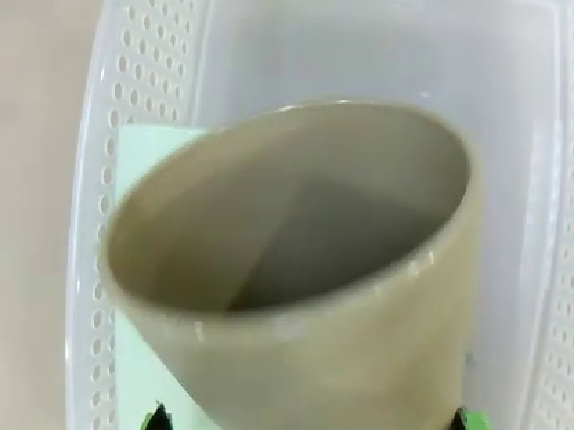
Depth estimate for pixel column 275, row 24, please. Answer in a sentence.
Pixel column 275, row 24 sits about 26.8 cm away.
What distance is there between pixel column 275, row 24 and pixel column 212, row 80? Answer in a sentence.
I get 4.7 cm.
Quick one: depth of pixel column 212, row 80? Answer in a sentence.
I'd estimate 27.2 cm.
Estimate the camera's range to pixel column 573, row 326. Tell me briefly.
18.4 cm or so.
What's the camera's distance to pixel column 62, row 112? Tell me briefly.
Estimated at 29.2 cm.
